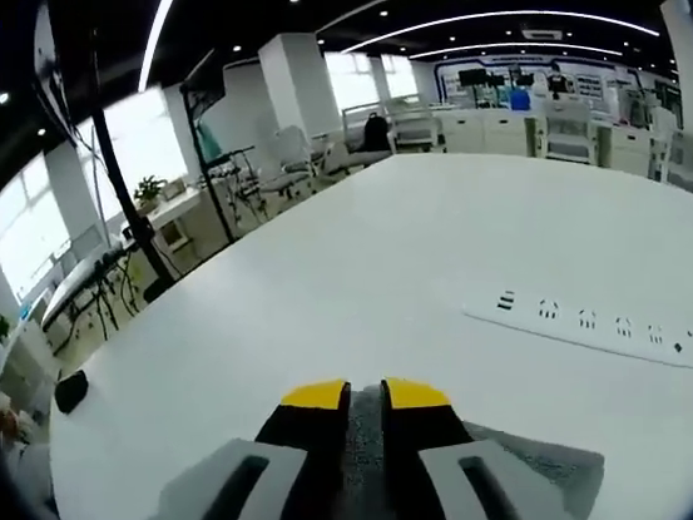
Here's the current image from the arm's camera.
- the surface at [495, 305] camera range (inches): 8.3
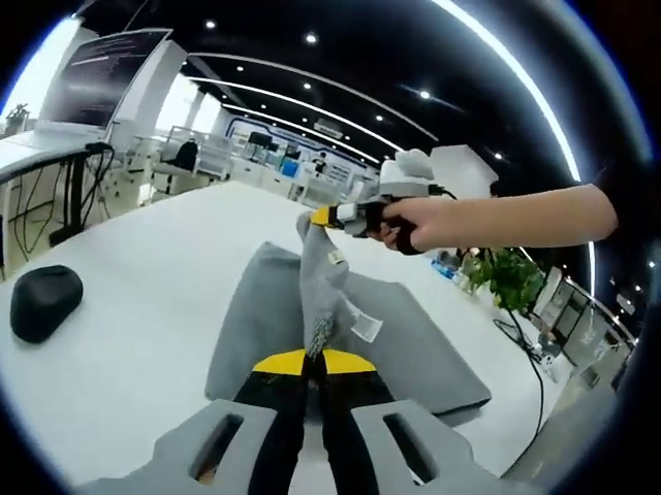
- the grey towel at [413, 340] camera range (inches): 11.9
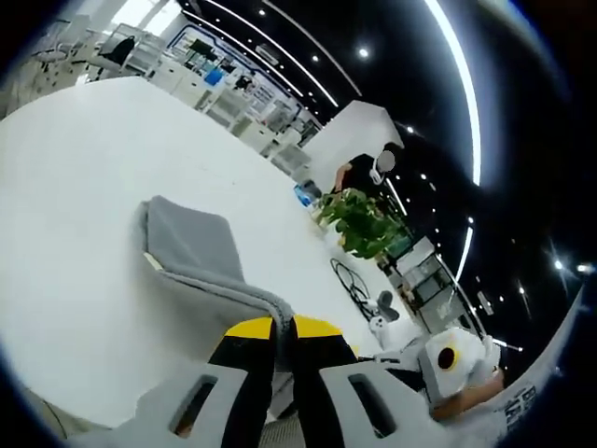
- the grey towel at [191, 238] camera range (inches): 11.2
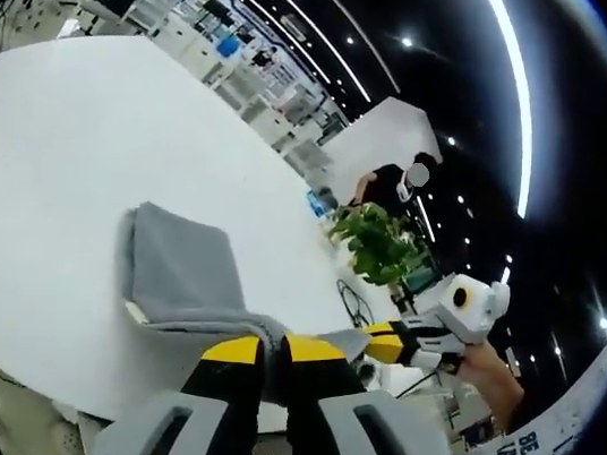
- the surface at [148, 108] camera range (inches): 16.6
